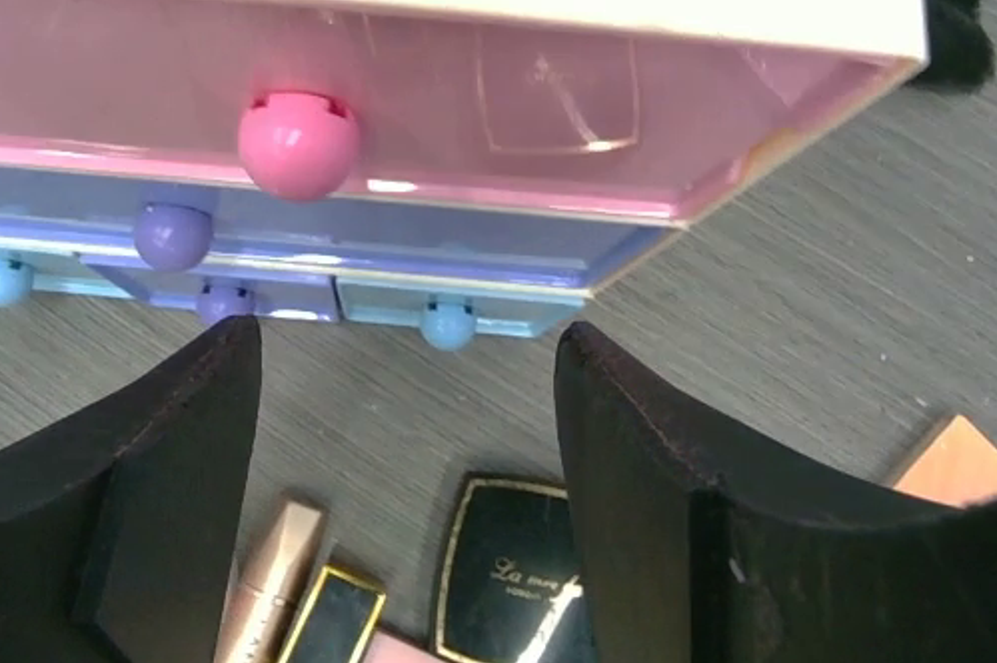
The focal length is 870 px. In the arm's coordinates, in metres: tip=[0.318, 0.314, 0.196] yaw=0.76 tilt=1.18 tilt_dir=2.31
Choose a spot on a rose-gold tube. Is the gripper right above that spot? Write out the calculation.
Rose-gold tube: at (268, 592)
Going straight down, the gripper lands at: (387, 427)
Error right in the picture: about -0.040 m
Error up in the picture: about -0.055 m
Picture right, in the arm's axes = (cos(yaw), sin(yaw)) = (cos(0.76), sin(0.76)) = (0.725, 0.689)
Picture up, in the arm's axes = (-sin(yaw), cos(yaw)) = (-0.689, 0.725)
Move = error right * picture right + error up * picture up = -0.040 * (0.725, 0.689) + (-0.055) * (-0.689, 0.725) = (0.009, -0.067) m
Target = tip + move = (0.318, 0.314) + (0.009, -0.067) = (0.327, 0.247) m
Length of the move = sqrt(0.009^2 + (-0.067)^2) = 0.068 m
Lined up (within 0.02 m)? 0.068 >= 0.02, so no
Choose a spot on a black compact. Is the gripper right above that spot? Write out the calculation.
Black compact: at (514, 634)
Going straight down, the gripper lands at: (387, 427)
Error right in the picture: about 0.043 m
Error up in the picture: about -0.069 m
Picture right, in the arm's axes = (cos(yaw), sin(yaw)) = (cos(0.76), sin(0.76)) = (0.725, 0.689)
Picture up, in the arm's axes = (-sin(yaw), cos(yaw)) = (-0.689, 0.725)
Move = error right * picture right + error up * picture up = 0.043 * (0.725, 0.689) + (-0.069) * (-0.689, 0.725) = (0.079, -0.020) m
Target = tip + move = (0.318, 0.314) + (0.079, -0.020) = (0.397, 0.294) m
Length of the move = sqrt(0.079^2 + (-0.020)^2) = 0.081 m
Lined up (within 0.02 m)? 0.081 >= 0.02, so no
